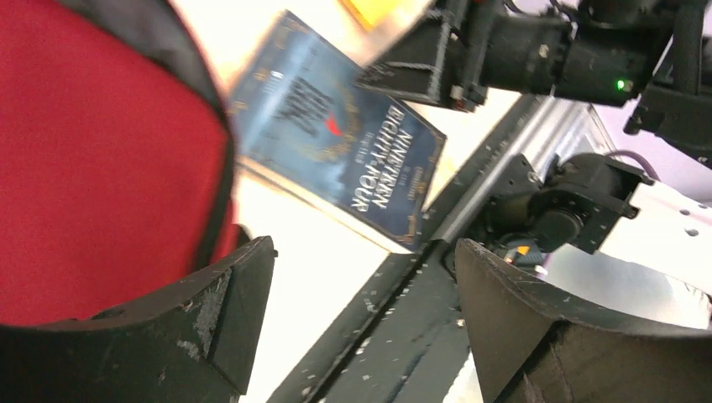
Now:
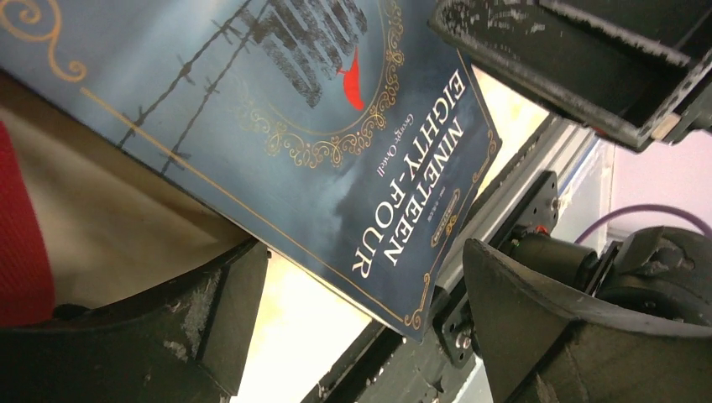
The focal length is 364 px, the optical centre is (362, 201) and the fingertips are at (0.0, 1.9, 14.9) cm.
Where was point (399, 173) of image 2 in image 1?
[369, 160]
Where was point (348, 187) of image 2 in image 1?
[341, 169]
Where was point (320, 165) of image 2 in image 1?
[324, 161]
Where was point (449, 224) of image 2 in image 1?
[420, 187]
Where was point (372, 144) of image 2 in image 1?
[350, 149]
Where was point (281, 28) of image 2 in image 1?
[296, 112]
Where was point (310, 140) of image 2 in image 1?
[317, 151]
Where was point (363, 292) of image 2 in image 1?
[365, 219]
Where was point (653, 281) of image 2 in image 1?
[553, 187]
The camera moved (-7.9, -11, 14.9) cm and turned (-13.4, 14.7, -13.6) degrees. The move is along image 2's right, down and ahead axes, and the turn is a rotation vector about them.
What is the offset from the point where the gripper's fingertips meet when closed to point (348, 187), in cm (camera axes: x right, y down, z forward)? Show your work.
In image 1: (341, 169)
Lens distortion: small
Without the rotation = (341, 169) rotated by (13.4, -14.7, 13.6) degrees = (260, 60)
Disparity in y = 60 - 187 = -127 px
Pixels from centre = 60 - 201 = -141 px
Depth = (focal length * move down - pixels from centre * move ahead) / disparity = (364 * (-11) - (-141) * 14.9) / (-127) = (-4004 - (-2100.9)) / (-127) = -1903.1 / (-127) = 15.0 cm
Right of the camera = (x - centre x) * depth / focal length = (348 - 362) * 15.0 / 364 = -0.6 cm
Down from the camera = (y - centre y) * depth / focal length = (187 - 201) * 15.0 / 364 = -0.6 cm
Offset = (right, down, depth) - fingertips = (-0.6, -0.6, 15.0) - (0.0, 1.9, 14.9) = (-0.6, -2.5, 0.1) cm
Would closing now pinch that exact spot? no
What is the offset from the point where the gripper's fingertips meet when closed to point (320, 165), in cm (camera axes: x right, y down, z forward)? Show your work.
In image 1: (324, 161)
Lens distortion: small
Without the rotation = (324, 161) rotated by (13.4, -14.7, 13.6) degrees = (243, 45)
Disparity in y = 45 - 165 = -120 px
Pixels from centre = 45 - 201 = -156 px
Depth = (focal length * move down - pixels from centre * move ahead) / disparity = (364 * (-11) - (-156) * 14.9) / (-120) = (-4004 - (-2324.4)) / (-120) = -1679.6 / (-120) = 14.0 cm
Right of the camera = (x - centre x) * depth / focal length = (320 - 362) * 14.0 / 364 = -1.6 cm
Down from the camera = (y - centre y) * depth / focal length = (165 - 201) * 14.0 / 364 = -1.4 cm
Offset = (right, down, depth) - fingertips = (-1.6, -1.4, 14.0) - (0.0, 1.9, 14.9) = (-1.6, -3.3, -0.9) cm
Would closing now pinch that exact spot? no
